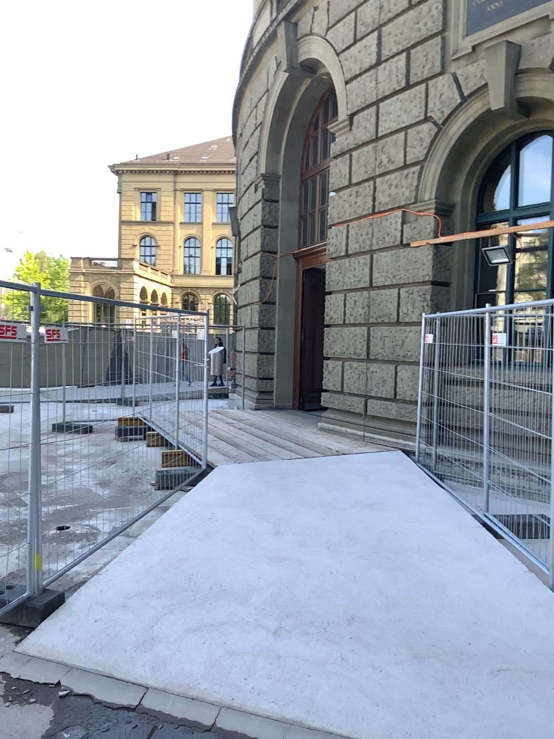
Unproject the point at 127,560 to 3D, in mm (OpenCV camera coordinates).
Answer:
(-1021, 1362, 4211)

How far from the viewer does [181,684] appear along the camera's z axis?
115 inches

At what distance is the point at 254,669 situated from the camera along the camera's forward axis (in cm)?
304

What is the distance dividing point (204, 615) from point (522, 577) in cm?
214

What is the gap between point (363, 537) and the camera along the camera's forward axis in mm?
4723

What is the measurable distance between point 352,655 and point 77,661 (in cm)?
138

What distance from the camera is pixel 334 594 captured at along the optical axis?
12.5ft

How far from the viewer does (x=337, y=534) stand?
188 inches

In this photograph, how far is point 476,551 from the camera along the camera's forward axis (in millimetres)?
4516

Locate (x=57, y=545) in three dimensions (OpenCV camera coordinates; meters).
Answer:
(-1.65, 1.39, 4.64)

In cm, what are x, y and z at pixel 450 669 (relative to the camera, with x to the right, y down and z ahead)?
(86, 152, 303)

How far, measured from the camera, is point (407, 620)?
11.5ft

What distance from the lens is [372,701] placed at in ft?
9.20

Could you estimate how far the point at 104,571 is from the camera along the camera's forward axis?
409 centimetres
